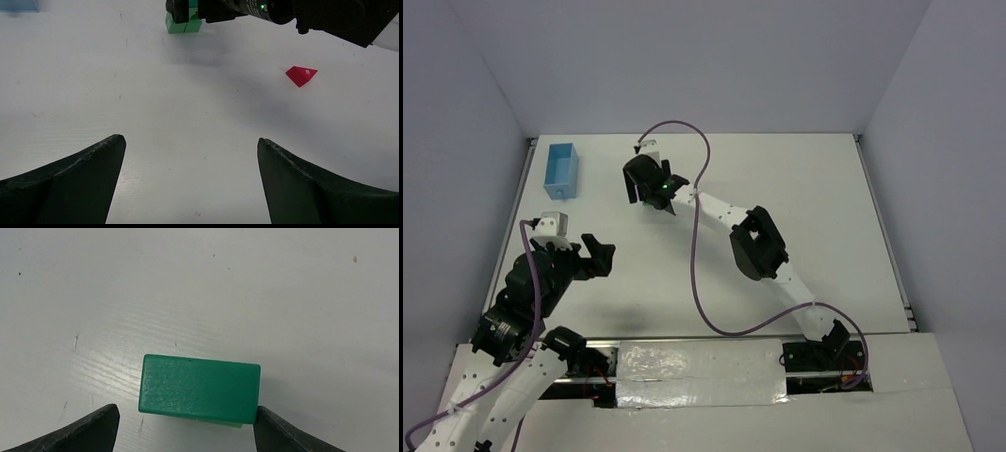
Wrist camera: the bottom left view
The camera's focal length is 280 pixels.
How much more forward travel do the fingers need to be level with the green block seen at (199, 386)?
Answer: Approx. 0.005 m.
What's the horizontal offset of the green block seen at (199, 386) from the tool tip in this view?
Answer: It comes to 0.008 m right.
